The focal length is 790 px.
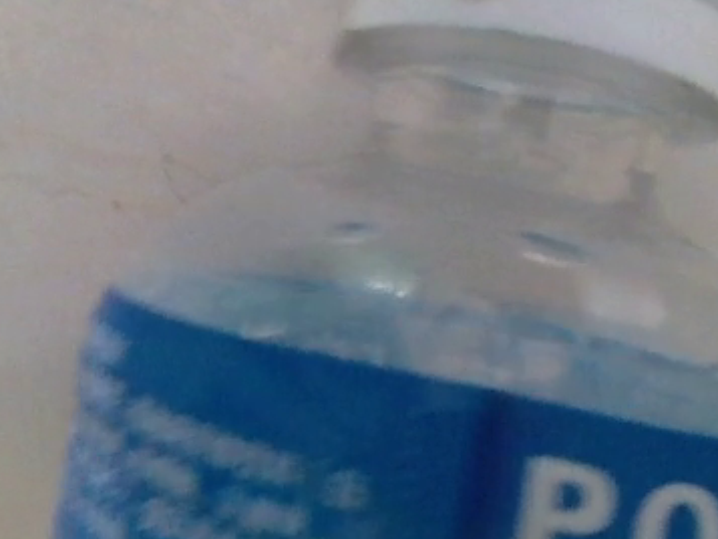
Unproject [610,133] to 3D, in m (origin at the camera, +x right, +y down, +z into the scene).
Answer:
(0.027, -0.015, 0.088)

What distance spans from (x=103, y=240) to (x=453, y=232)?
46 millimetres

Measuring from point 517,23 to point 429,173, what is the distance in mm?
17

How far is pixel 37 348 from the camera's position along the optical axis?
9.7cm

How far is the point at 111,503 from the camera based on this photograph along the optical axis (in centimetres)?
6.3

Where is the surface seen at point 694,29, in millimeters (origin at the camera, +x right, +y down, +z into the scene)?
(34, -24, 84)

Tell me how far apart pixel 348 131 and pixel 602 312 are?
4.3 centimetres

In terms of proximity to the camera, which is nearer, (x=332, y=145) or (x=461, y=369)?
(x=461, y=369)

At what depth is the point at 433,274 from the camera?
0.068 m

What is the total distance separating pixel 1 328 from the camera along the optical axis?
0.097 m

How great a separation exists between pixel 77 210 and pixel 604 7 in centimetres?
6.3

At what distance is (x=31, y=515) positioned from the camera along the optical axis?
99mm

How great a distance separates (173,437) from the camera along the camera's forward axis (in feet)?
0.198

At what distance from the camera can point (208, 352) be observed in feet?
0.199

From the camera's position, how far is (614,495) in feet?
0.182

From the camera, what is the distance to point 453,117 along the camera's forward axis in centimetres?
8.7

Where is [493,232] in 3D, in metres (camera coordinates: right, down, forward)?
(0.013, -0.003, 0.076)

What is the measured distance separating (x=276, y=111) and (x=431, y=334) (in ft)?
0.151

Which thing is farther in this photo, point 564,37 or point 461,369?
point 564,37

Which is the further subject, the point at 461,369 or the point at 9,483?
the point at 9,483
